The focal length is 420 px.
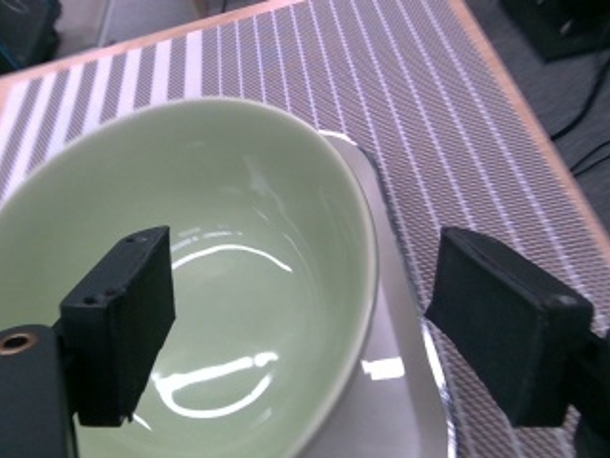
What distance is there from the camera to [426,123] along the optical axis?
0.664 ft

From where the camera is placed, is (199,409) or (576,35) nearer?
(199,409)

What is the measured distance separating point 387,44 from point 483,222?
0.404 ft

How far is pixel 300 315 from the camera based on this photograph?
0.529 ft

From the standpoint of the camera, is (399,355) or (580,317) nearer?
(580,317)

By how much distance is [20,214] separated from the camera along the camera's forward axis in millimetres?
128

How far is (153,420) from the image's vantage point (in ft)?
0.487

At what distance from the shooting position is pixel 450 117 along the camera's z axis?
20.1 centimetres

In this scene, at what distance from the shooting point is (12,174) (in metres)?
0.237

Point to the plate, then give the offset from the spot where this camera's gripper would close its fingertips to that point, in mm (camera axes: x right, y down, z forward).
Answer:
(401, 382), offset (33, 45, 30)

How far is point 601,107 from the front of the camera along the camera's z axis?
1.003m

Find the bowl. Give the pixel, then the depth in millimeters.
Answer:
(182, 258), 179 millimeters

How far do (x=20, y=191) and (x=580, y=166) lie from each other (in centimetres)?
106.1

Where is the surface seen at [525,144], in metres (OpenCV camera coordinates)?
(0.094, -0.037, 0.187)

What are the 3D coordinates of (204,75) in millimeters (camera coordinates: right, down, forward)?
(-63, -95, 253)

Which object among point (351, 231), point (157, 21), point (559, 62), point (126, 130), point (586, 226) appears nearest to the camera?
point (351, 231)

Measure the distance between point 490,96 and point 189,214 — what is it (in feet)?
0.497

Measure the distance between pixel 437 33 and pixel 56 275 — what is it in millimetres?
224

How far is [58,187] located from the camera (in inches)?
5.31
